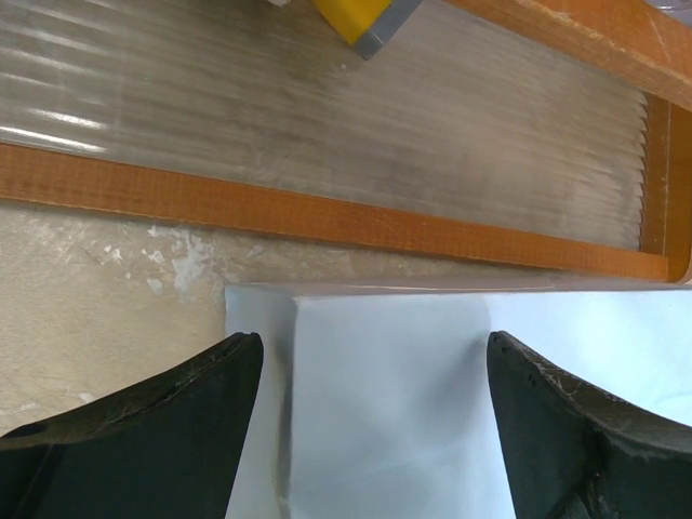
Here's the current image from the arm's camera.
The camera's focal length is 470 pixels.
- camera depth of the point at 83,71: 20.6 centimetres
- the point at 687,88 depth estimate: 11.9 centimetres
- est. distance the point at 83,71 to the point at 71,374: 12.6 centimetres
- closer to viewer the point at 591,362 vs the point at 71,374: The point at 591,362
